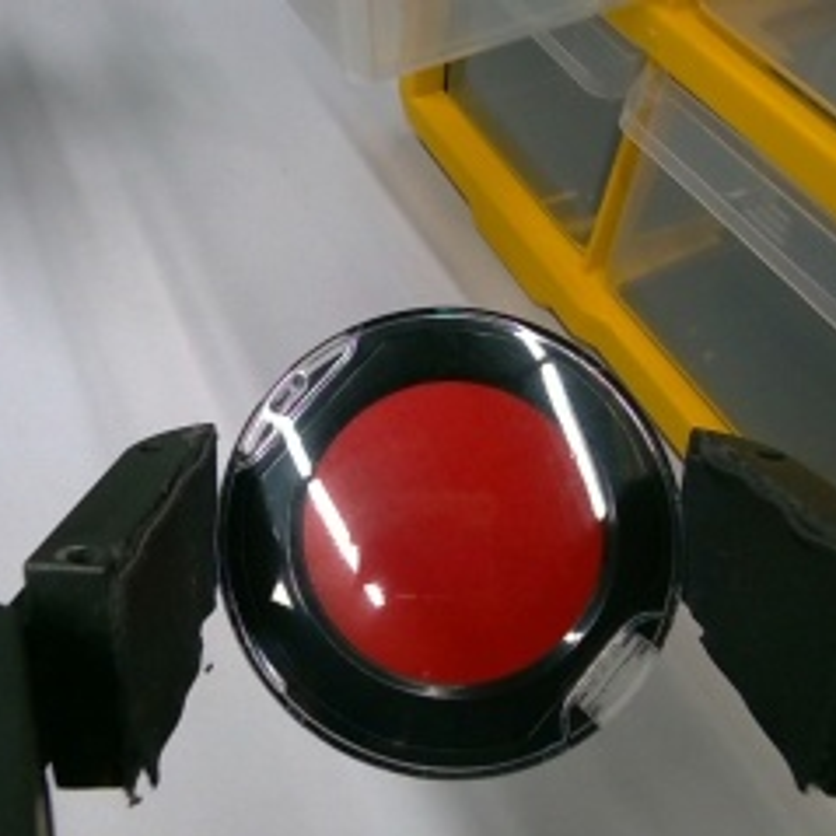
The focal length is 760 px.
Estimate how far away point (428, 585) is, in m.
0.083
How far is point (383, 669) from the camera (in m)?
0.082
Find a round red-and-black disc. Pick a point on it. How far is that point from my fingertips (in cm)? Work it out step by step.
Where the fingertips would meet: at (433, 463), depth: about 11.2 cm
Round red-and-black disc: at (449, 536), depth: about 8.5 cm
Forward = object depth - fingertip depth = 8.5 - 11.2 = -2.7 cm
Right of the fingertips: about 0.0 cm
Down from the fingertips: about 0.7 cm
Straight-line distance = sqrt(forward^2 + right^2 + down^2) = sqrt((-2.7)^2 + 0.0^2 + 0.7^2) = 2.8 cm
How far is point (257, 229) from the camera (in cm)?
32.3
